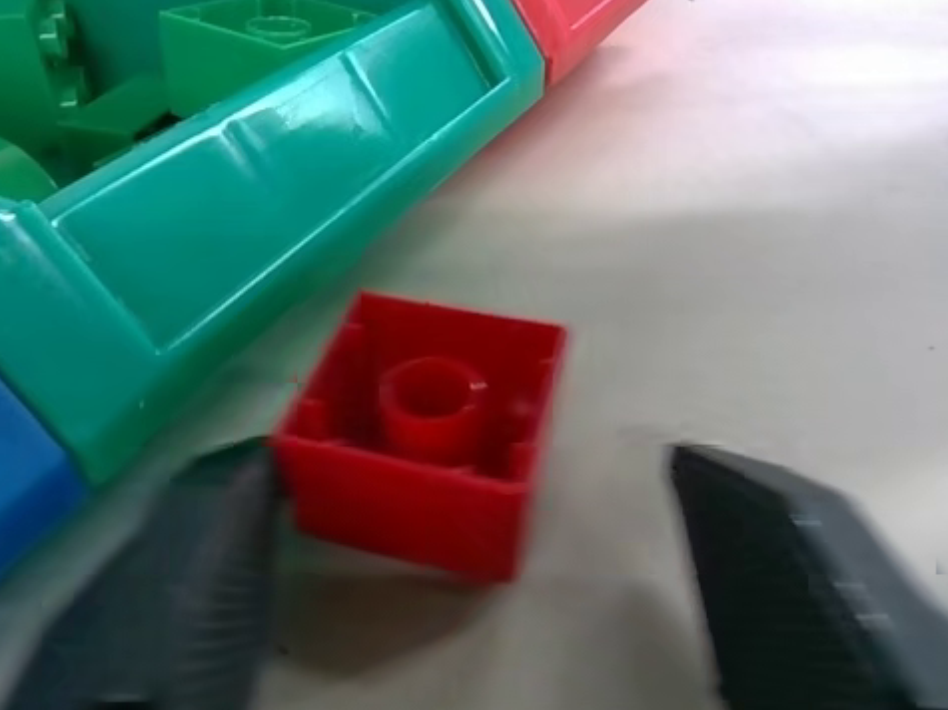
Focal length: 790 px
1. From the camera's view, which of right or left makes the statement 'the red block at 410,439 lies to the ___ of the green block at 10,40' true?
Right
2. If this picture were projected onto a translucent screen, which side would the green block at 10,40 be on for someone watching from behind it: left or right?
Right
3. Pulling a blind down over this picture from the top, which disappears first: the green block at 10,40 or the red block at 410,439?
The green block
